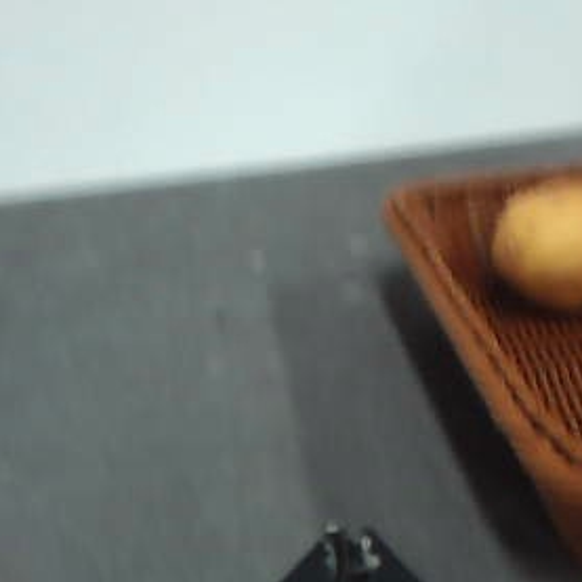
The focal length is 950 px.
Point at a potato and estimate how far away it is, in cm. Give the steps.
Location: (574, 240)
Edge pixels: (574, 179), (574, 309)
Apparent size = 309 − 179 = 130 px
True size ≈ 6.2 cm
Distance from the camera = focal length × true size ÷ apparent size = 950 × 6.2 ÷ 130 = 45.3 cm
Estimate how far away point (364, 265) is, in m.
0.559
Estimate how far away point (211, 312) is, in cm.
51.5
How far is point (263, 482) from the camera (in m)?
0.374
